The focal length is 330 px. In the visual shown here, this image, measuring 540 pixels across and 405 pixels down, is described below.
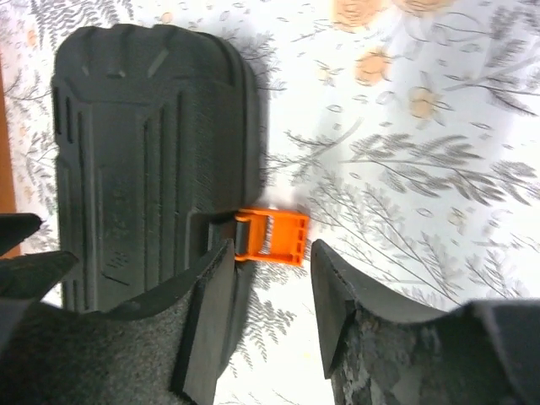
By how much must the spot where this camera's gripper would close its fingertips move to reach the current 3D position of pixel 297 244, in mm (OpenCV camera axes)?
(18, 8, 82)

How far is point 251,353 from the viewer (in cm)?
27.0

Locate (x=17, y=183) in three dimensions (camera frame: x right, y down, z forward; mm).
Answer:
(-292, -26, 372)

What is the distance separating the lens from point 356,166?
0.21m

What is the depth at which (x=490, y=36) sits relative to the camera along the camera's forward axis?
172 millimetres

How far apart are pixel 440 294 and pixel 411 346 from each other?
180mm

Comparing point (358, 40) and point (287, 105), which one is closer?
point (358, 40)

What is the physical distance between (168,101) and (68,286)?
17.0 cm

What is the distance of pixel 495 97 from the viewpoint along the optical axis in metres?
0.17

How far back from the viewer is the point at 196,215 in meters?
0.19

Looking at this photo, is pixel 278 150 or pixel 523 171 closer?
pixel 523 171

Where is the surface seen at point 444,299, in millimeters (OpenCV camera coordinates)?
(105, 57, 201)

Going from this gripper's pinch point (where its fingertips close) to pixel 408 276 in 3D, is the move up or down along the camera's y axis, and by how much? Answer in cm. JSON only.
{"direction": "down", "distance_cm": 2.6}

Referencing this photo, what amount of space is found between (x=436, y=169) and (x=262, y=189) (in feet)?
0.38

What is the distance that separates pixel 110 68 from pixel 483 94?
0.21 metres

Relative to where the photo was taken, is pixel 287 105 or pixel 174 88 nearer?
pixel 174 88

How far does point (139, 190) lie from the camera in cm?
20.2

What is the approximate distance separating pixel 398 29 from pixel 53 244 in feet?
1.27

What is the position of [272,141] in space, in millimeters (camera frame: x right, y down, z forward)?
(0, -46, 232)

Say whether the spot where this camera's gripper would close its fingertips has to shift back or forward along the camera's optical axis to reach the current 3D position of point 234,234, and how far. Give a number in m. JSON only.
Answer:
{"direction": "forward", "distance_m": 0.065}

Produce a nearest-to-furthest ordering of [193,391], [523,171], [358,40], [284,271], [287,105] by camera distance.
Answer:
[193,391], [523,171], [358,40], [287,105], [284,271]

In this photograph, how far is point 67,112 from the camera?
0.22 meters

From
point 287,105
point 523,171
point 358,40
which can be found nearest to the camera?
point 523,171

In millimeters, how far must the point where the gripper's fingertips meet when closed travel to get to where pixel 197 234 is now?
61

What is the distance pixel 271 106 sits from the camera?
228 mm

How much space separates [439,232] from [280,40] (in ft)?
0.52

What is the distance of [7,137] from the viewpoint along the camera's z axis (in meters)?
0.36
